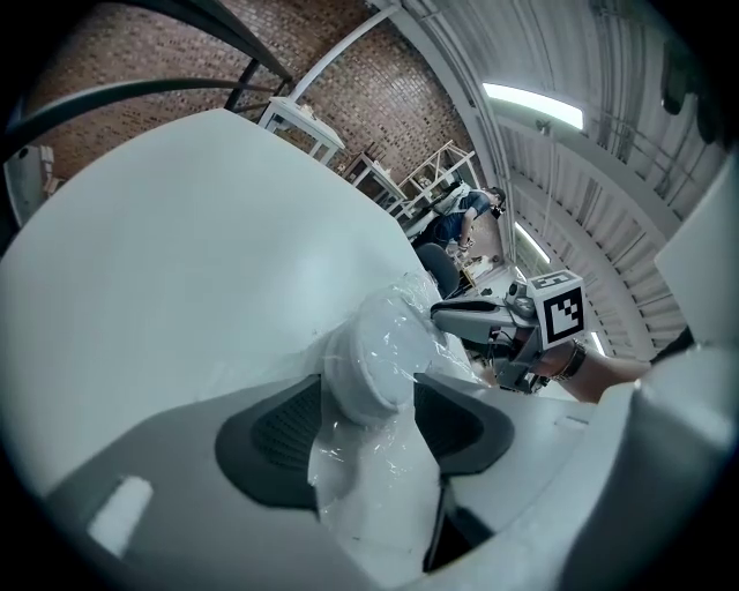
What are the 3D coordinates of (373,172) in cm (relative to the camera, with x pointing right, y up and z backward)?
(6.1, 163.6, -210.8)

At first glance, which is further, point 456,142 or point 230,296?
point 456,142

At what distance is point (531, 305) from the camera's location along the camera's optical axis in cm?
16.5

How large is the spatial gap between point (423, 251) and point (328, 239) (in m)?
1.12

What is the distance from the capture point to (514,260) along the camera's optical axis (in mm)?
4865

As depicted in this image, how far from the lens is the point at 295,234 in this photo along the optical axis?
17.8 cm

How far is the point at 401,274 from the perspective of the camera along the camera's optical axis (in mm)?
337

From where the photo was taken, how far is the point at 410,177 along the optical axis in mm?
2685

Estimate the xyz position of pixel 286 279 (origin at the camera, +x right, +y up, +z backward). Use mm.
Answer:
(-70, 11, -140)

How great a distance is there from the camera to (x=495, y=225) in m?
4.43

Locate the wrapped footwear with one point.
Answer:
(375,353)

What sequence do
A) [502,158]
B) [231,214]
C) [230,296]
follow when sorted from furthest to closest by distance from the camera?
[502,158]
[231,214]
[230,296]

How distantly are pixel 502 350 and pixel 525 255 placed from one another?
21.644 feet

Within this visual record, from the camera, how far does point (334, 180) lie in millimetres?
365

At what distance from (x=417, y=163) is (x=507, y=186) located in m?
2.08

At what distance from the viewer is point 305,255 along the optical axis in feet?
0.57

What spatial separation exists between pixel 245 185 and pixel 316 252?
0.382 ft

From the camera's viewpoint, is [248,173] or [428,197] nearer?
[248,173]
